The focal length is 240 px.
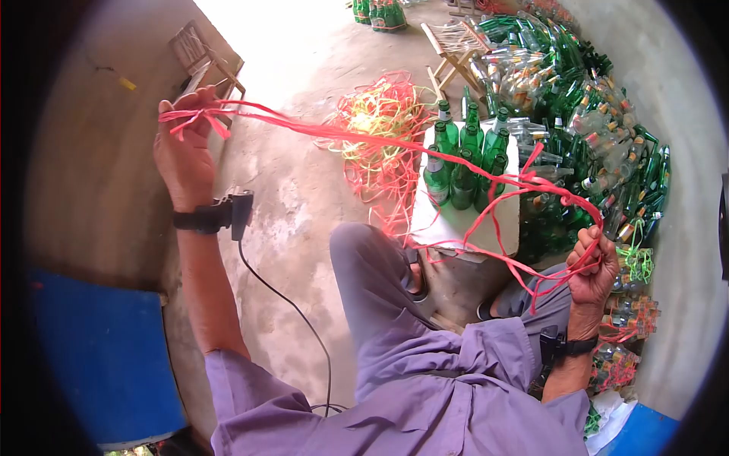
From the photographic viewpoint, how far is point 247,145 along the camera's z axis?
1.23 meters

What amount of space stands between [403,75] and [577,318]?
1275 millimetres

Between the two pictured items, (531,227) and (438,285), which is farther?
(438,285)

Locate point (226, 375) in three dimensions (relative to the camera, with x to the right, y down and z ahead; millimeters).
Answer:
(-195, 187, 205)

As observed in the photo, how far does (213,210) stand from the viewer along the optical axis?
228 millimetres

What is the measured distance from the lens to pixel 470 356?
36.7 cm

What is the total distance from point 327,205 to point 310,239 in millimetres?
167

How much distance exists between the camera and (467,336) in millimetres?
406

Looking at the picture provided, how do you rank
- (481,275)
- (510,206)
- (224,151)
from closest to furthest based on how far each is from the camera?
(510,206), (481,275), (224,151)

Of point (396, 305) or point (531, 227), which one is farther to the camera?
point (531, 227)

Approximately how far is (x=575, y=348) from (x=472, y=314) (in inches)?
22.17

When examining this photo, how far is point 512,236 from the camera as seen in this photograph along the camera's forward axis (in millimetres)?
617

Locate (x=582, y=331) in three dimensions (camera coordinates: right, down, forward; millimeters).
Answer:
(311, 159, 231)

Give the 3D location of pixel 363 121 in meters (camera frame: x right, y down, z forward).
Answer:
(-0.075, -0.489, 0.994)

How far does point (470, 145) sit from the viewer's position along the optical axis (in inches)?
20.64

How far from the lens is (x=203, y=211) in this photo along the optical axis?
0.706ft

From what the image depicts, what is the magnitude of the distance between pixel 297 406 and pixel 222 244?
1.21m

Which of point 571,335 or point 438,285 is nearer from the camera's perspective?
point 571,335

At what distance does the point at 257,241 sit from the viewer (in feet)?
3.34

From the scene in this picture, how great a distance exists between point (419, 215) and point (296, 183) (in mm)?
680

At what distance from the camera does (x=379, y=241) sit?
18.69 inches

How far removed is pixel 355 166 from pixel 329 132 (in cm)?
85.6

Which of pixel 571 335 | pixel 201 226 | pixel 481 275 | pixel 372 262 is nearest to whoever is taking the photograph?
pixel 201 226
